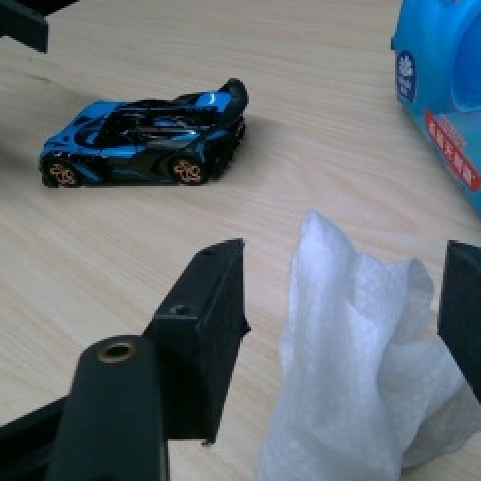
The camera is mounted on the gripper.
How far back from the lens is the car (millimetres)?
Looks like 258 millimeters.
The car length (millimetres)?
Approximately 132 millimeters.
